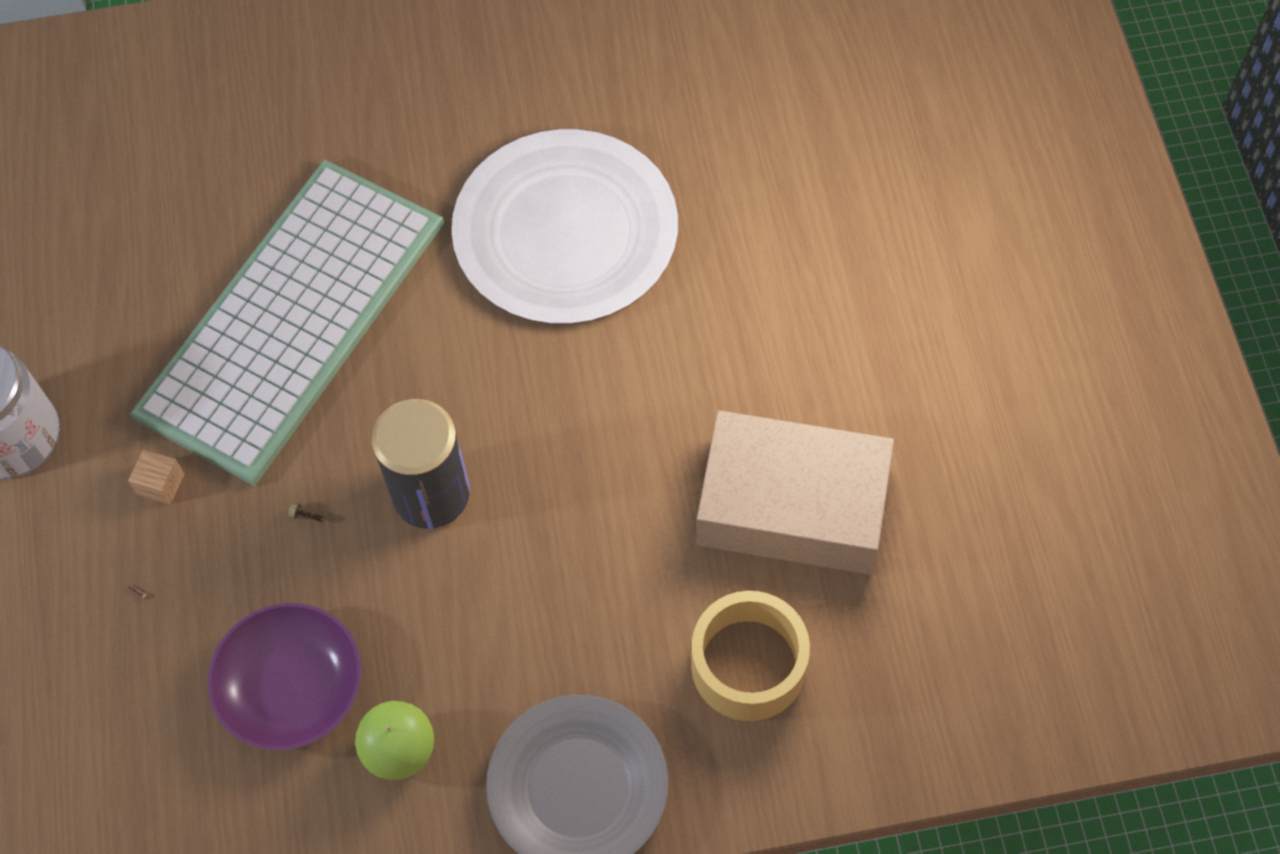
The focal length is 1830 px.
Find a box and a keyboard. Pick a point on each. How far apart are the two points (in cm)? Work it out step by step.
Box: pixel (794, 492), depth ≈ 149.1 cm
Keyboard: pixel (287, 321), depth ≈ 161.7 cm
Difference across the image ≈ 46.1 cm
Depth difference = 161.7 − 149.1 = 12.6 cm
Distance = √(difference across the image² + depth difference²) = √(46.1² + 12.6²) = 47.8 cm
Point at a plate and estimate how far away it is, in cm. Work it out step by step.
Position in the image: (577, 779)
Opposite edges: (487, 774), (667, 774)
Size in the image = 667 − 487 = 180 px
Physical size ≈ 14.1 cm
Depth = focal length × physical size ÷ size in the image = 1830 × 14.1 ÷ 180 = 143.3 cm
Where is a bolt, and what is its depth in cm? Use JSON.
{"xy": [298, 511], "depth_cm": 154.3}
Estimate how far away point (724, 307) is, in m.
1.631
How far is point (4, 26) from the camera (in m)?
1.781
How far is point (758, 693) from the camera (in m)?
1.427
